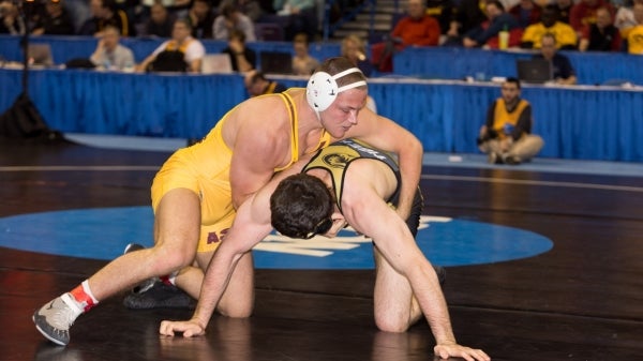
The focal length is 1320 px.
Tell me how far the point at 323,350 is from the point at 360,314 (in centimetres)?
87

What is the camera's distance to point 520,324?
20.7 ft

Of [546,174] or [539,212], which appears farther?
[546,174]

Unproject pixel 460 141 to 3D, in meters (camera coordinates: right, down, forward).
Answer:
(1.55, -0.43, 14.74)

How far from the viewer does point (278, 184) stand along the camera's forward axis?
17.9 feet

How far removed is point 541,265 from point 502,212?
2243 mm

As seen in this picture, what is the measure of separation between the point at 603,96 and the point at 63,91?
257 inches

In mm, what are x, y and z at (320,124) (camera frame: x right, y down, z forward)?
(-2, -255, 6047)

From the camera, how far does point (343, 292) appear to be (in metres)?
7.01

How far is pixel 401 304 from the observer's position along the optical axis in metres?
6.14

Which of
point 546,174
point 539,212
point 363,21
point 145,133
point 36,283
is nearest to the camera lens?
point 36,283

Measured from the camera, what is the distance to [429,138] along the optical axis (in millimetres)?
14789

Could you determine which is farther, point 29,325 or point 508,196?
point 508,196

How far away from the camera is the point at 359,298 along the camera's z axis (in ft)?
22.6

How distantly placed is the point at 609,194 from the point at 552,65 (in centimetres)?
337

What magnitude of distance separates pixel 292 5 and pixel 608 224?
381 inches

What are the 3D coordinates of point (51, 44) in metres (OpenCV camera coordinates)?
(-3.66, -1.85, 17.92)

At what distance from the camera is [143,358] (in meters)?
5.43

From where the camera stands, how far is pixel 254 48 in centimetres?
1659

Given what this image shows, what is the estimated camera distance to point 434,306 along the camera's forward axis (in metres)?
5.44

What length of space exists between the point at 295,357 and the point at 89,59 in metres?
11.5

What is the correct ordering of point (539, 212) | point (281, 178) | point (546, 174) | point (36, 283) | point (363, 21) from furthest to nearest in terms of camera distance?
point (363, 21)
point (546, 174)
point (539, 212)
point (36, 283)
point (281, 178)

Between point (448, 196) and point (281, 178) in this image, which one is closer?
point (281, 178)
